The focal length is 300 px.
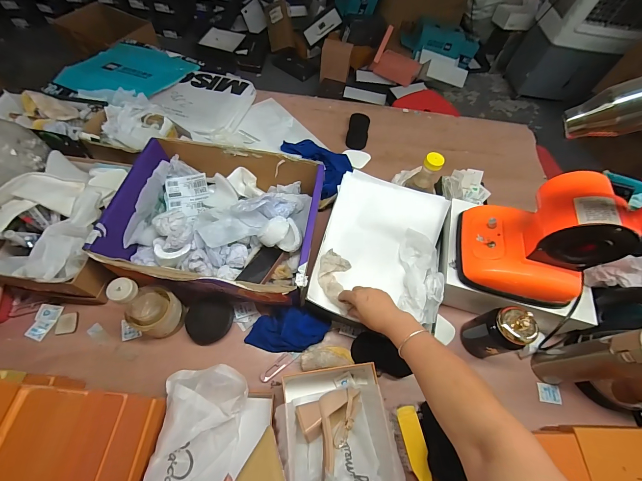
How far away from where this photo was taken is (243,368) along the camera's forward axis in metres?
0.59

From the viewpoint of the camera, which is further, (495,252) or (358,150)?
(358,150)

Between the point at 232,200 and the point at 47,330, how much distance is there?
1.519 ft

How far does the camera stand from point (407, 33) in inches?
85.71

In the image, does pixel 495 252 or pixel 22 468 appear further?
pixel 495 252

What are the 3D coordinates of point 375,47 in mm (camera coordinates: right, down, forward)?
(375, -1317, 2027)

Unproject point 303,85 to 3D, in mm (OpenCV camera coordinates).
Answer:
(-120, -1086, 2078)

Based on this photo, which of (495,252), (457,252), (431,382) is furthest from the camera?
(457,252)

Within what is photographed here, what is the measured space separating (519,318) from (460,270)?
0.414 ft

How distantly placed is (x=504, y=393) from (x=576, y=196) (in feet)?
1.35

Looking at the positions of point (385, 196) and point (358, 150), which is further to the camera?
point (358, 150)

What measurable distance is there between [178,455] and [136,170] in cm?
55.7

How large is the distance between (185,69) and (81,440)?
3.489ft

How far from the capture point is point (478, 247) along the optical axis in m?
0.58

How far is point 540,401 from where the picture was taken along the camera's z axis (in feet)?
1.98

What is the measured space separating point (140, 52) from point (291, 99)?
572 millimetres

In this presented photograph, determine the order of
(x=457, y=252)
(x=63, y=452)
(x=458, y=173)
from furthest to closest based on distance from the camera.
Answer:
(x=458, y=173)
(x=457, y=252)
(x=63, y=452)

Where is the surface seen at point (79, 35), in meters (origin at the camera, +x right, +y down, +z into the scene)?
(-1.334, -1.133, 1.638)

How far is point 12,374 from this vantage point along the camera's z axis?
42.3 centimetres

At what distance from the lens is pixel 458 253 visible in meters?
0.61

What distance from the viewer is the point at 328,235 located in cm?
68.1

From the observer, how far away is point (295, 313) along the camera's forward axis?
0.61 m

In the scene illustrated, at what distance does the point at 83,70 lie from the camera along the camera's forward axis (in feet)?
3.17
